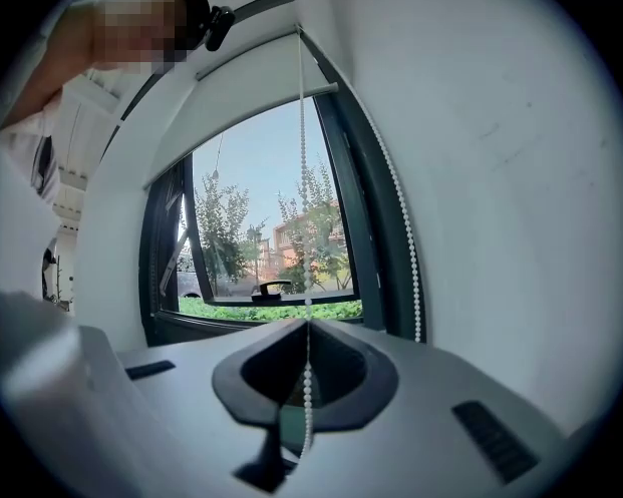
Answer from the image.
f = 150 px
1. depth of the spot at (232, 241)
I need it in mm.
548 mm
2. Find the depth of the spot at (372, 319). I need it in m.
0.213 m
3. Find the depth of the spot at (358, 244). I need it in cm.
23.3 cm
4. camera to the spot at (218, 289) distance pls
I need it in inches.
23.2 in
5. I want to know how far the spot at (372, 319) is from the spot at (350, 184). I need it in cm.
22.4 cm
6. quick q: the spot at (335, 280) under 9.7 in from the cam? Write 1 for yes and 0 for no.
0
